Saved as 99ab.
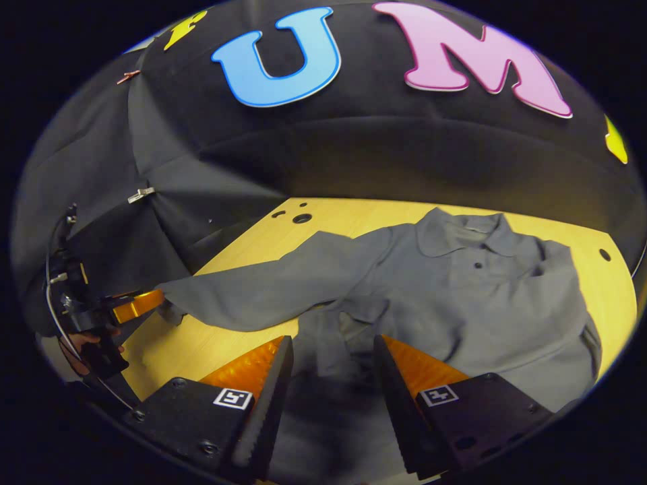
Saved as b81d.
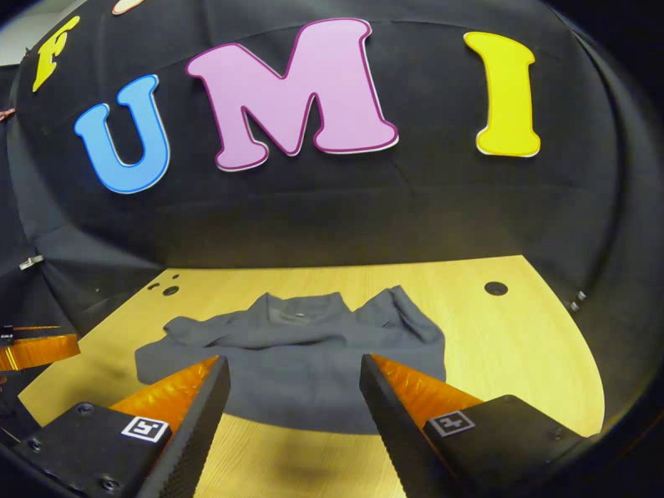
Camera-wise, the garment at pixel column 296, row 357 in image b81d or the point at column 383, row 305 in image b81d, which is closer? The garment at pixel column 296, row 357 in image b81d.
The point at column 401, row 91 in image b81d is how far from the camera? 0.371 m.
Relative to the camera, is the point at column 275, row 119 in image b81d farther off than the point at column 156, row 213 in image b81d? No.
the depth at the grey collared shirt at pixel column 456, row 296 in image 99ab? 0.246 m.
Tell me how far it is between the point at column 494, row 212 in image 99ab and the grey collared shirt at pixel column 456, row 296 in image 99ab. 0.334 m.
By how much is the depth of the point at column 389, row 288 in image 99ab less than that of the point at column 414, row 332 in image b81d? 0.135 m.
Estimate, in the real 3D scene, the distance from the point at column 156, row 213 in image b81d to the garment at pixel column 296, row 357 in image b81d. 0.533 m.
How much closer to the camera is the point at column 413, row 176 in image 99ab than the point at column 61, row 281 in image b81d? 0.146 m.
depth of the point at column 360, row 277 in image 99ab 0.331 m.
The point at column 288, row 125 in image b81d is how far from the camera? 0.424 m.
